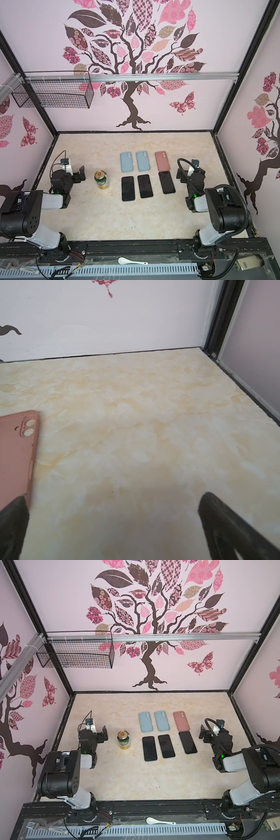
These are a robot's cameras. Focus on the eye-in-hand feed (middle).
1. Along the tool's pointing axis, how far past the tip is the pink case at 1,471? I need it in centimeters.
9.6 centimeters
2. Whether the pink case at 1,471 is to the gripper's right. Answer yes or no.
no
